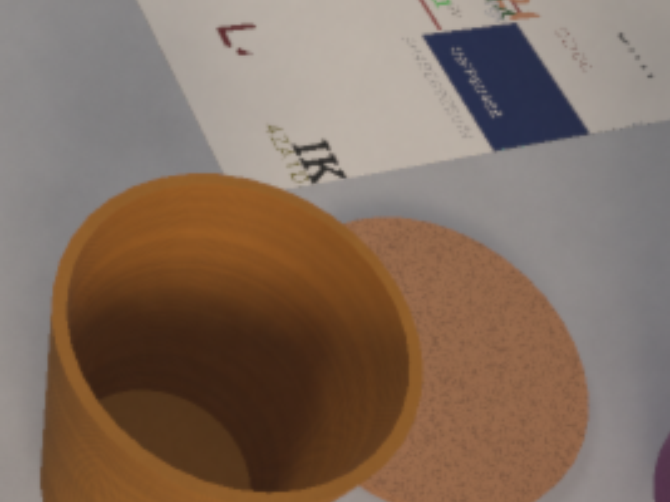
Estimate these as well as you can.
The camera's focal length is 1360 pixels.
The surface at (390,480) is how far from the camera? around 13.9 inches
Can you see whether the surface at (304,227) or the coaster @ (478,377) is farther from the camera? the coaster @ (478,377)
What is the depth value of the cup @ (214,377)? around 13.3 inches
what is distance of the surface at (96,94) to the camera around 15.7 inches
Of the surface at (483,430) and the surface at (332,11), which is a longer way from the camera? the surface at (332,11)
